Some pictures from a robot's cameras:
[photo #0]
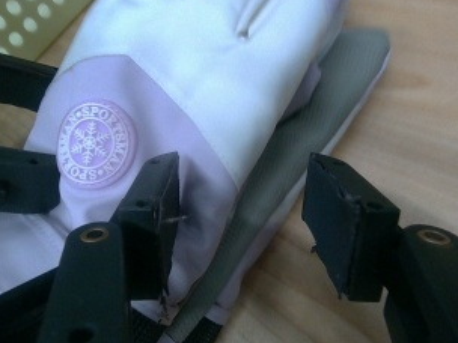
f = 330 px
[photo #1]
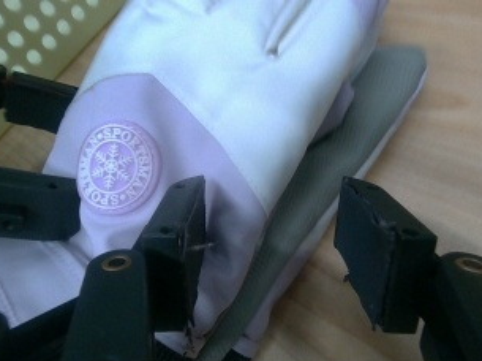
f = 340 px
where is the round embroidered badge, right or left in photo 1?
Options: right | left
left
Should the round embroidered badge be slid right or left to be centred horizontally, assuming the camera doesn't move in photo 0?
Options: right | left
right
